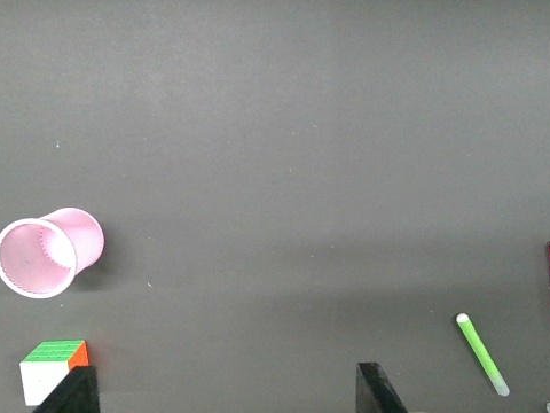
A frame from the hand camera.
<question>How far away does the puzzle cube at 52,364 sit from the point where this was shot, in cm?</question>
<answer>53.1 centimeters</answer>
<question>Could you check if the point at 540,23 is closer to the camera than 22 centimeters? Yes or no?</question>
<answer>no</answer>
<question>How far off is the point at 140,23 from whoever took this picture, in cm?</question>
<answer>52.3 centimeters</answer>
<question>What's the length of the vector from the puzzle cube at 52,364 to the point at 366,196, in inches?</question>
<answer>17.5 inches</answer>
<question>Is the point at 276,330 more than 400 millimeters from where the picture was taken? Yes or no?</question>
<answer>yes</answer>
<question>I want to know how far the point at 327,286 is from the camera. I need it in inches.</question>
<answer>22.8 inches</answer>
